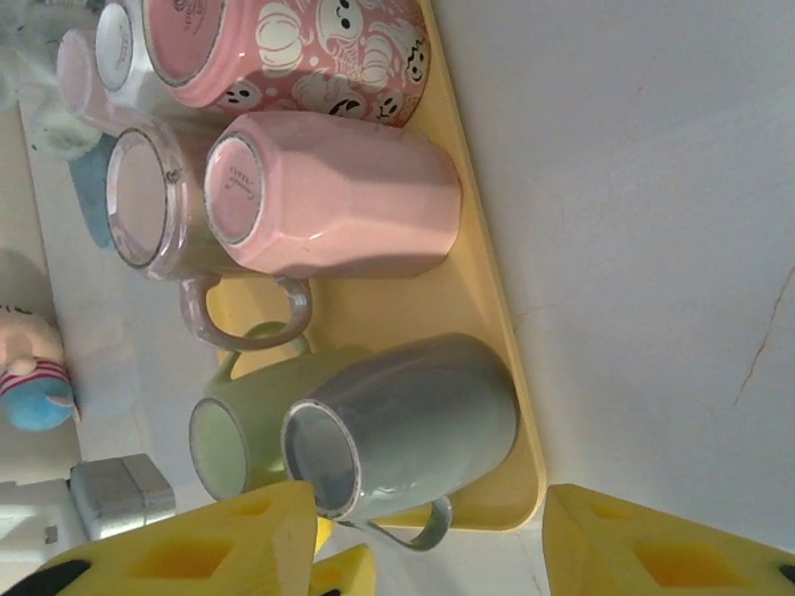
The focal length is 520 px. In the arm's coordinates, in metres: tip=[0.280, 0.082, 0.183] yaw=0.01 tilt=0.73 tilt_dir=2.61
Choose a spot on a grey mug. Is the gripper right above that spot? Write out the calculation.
Grey mug: pixel (414, 414)
Where the gripper would land: (666, 361)
Offset right in the image ≈ -0.083 m
Offset up in the image ≈ -0.023 m
Image right, in the arm's axes = (cos(yaw), sin(yaw)) = (cos(0.01), sin(0.01)) = (1.000, 0.010)
Image up, in the arm's axes = (-sin(yaw), cos(yaw)) = (-0.010, 1.000)
Move = offset right · image right + offset up · image up = -0.083 · (1.000, 0.010) + (-0.023) · (-0.010, 1.000) = (-0.083, -0.024) m
Target = tip + move = (0.280, 0.082) + (-0.083, -0.024) = (0.197, 0.058) m
Length of the move = √((-0.083)² + (-0.024)²) = 0.086 m
Lined up (within 0.02 m)? 0.086 ≥ 0.02, so no
